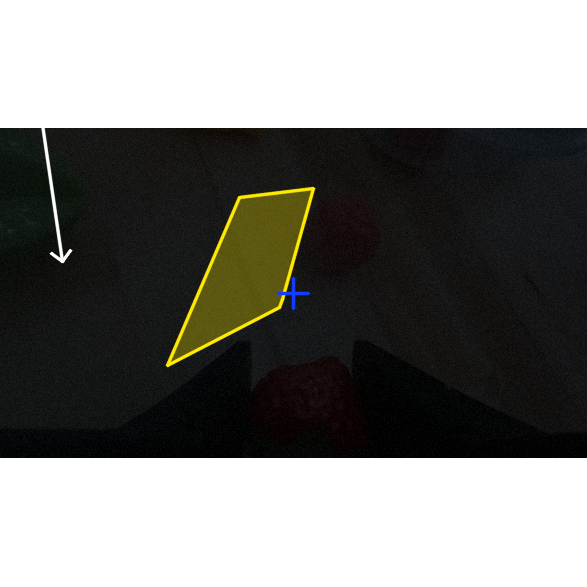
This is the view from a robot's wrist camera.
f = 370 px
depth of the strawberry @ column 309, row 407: 85 mm.
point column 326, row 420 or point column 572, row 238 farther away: Point column 572, row 238.
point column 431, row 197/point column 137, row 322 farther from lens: Point column 431, row 197.
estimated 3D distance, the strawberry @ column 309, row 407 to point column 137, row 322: 62 mm.
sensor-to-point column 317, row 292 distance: 144 mm.
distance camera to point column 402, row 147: 183 mm.
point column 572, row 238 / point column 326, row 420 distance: 224 mm.
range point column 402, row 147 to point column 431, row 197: 31 mm.
